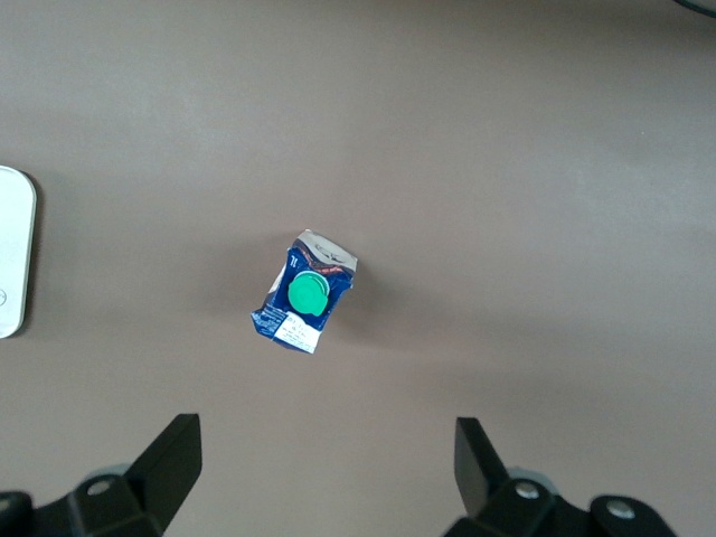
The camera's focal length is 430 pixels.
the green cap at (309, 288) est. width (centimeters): 3.3
